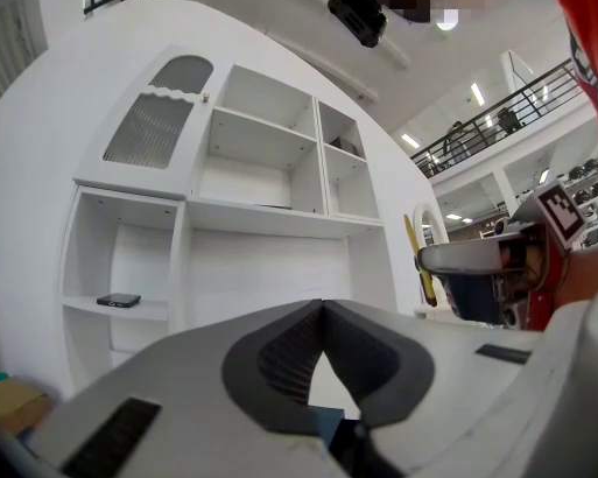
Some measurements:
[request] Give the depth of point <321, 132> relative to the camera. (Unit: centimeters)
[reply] around 62.0 cm
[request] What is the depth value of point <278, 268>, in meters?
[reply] around 0.670 m
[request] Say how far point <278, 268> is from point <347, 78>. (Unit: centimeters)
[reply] around 509.4 cm
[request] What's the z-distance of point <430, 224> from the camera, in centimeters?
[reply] around 147.6 cm
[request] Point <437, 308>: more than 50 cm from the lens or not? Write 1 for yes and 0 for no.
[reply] 1
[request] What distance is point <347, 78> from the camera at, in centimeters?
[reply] around 330.3 cm
